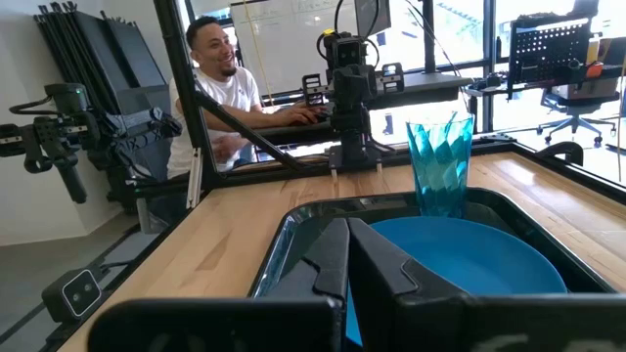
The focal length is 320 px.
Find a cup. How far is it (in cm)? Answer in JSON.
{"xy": [440, 141], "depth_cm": 44.1}
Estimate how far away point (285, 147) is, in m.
1.082
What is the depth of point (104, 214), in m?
2.921
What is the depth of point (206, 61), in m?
1.178
